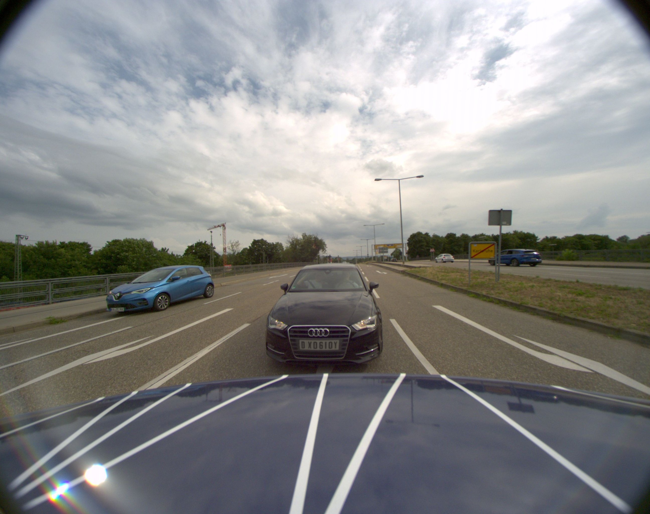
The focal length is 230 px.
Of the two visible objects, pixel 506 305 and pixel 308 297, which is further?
pixel 506 305

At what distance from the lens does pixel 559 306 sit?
19.2 ft

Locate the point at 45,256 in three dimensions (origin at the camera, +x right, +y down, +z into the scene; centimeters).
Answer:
(-7013, -80, 5696)

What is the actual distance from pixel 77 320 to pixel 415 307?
11020 mm

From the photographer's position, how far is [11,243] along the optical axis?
6600 centimetres

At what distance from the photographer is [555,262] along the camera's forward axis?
22829 mm

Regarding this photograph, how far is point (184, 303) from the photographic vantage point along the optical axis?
9.02 m

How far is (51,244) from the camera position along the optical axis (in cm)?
5908

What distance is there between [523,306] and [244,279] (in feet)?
59.3

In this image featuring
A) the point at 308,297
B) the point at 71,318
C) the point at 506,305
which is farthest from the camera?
the point at 71,318

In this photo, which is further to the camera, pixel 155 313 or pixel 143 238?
pixel 143 238

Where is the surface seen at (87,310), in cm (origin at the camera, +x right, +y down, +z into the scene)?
(-900, 193, 861)

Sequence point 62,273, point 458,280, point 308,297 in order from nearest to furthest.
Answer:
point 308,297 → point 458,280 → point 62,273

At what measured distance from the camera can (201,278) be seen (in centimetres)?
1017

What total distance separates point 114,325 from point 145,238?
3202 inches

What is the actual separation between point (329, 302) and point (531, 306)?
5966 millimetres

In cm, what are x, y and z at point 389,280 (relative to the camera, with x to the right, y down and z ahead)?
(408, 138, 1465)

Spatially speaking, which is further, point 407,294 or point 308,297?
point 407,294

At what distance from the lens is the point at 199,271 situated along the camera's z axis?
1031 cm

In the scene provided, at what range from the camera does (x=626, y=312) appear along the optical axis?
4.94m

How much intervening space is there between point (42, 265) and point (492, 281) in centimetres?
9124

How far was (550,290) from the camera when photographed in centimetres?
741

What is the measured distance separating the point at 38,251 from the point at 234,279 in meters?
75.3
